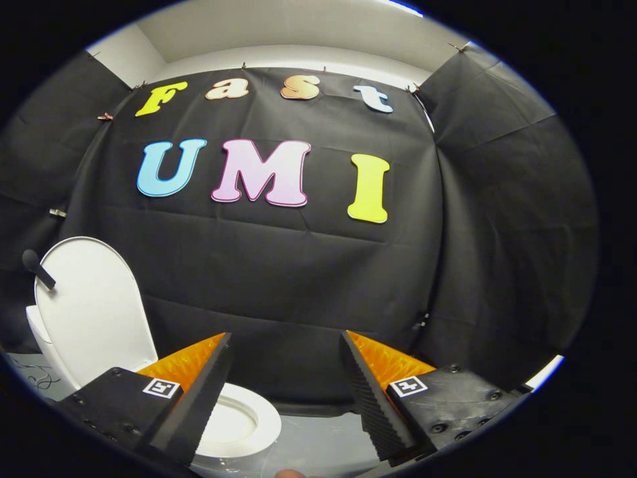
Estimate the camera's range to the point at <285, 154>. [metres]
0.764 m
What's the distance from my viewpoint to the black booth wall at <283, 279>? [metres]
0.704 m
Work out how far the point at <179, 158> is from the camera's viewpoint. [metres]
0.731 m
